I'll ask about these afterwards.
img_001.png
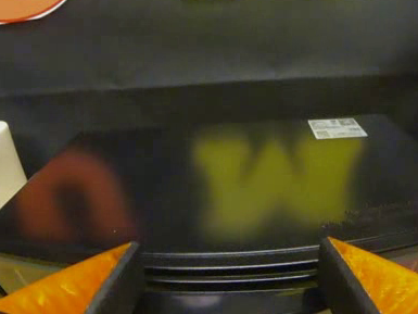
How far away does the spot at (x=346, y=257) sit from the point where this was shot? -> 12.4 centimetres.
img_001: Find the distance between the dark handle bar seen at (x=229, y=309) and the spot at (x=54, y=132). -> 50.1 centimetres.
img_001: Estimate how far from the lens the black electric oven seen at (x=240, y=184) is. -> 20.8 centimetres.
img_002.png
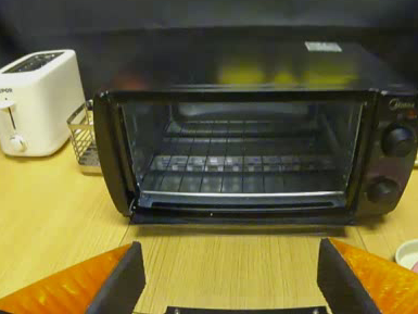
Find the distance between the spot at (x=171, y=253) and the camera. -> 35.7 centimetres.
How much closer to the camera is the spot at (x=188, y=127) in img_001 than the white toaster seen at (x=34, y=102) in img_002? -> 18.1 centimetres.
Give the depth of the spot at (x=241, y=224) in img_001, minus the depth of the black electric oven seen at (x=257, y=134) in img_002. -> -33.4 centimetres.
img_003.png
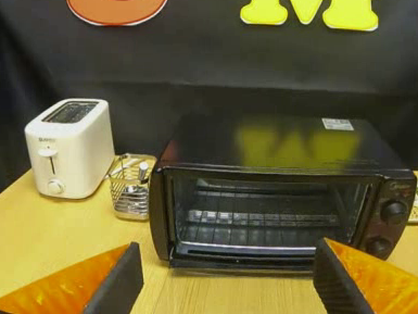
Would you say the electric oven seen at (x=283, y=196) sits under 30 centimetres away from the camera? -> No.
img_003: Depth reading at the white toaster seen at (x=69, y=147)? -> 55.2 centimetres.
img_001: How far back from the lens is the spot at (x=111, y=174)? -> 23.3 centimetres.
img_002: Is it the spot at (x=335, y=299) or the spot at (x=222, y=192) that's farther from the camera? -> The spot at (x=222, y=192).
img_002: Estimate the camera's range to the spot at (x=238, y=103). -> 30.4 centimetres.
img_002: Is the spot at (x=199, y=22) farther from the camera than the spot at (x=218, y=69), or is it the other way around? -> The spot at (x=199, y=22).
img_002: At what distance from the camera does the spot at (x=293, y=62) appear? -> 36.4 centimetres.
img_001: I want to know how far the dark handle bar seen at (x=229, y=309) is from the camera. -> 13.9 centimetres.
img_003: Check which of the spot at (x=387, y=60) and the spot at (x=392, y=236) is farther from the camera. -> The spot at (x=387, y=60).
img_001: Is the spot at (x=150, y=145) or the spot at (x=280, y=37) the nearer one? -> The spot at (x=150, y=145).
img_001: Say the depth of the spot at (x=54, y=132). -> 54.6 centimetres.
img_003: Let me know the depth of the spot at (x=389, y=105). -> 73.0 centimetres.
